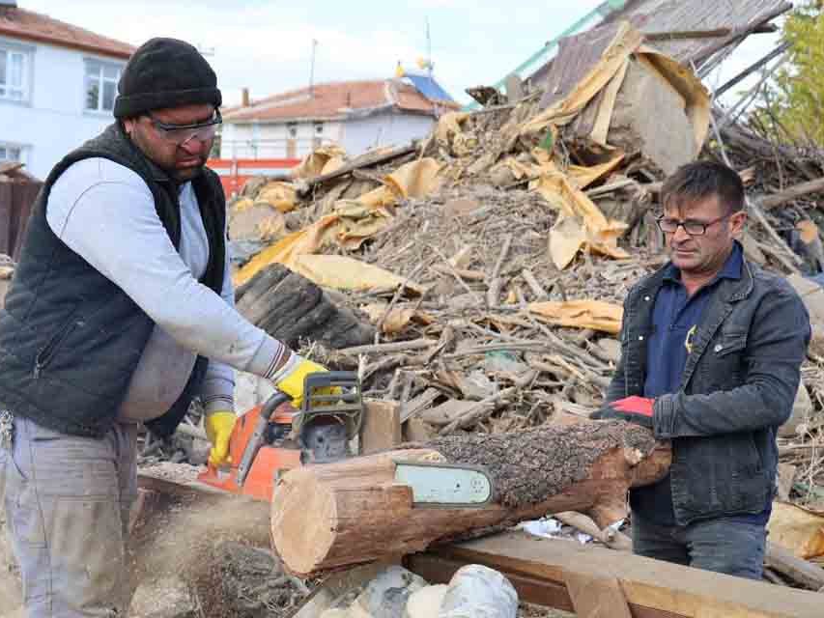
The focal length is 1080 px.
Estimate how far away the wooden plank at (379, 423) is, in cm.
331.6
